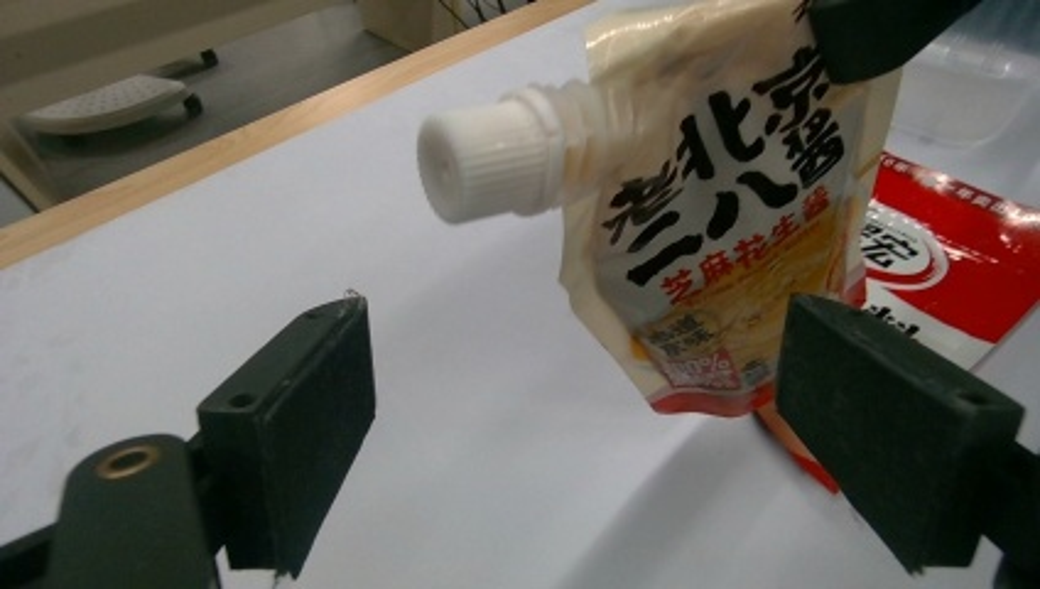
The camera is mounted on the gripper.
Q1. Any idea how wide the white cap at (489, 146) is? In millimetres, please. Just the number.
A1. 16

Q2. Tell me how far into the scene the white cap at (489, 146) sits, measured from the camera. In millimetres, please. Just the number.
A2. 82

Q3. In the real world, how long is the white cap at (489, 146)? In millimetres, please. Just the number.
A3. 24

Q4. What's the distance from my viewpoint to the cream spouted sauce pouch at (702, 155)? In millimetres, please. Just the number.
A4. 112

